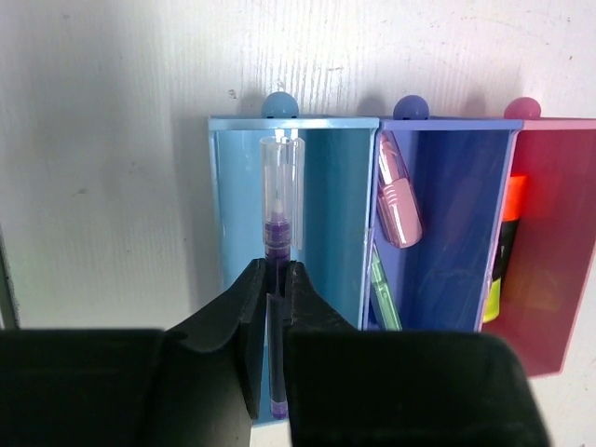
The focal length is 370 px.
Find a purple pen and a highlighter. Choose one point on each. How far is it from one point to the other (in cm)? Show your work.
Purple pen: at (276, 232), depth ≈ 13.4 cm
Highlighter: at (516, 185), depth ≈ 25.3 cm
Difference across the image ≈ 16.6 cm
Depth difference = 25.3 - 13.4 = 11.9 cm
Total distance = √(difference across the image² + depth difference²) = √(16.6² + 11.9²) = 20.4 cm
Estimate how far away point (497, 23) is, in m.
0.23
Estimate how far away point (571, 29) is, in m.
0.25
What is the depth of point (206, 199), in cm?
23.0
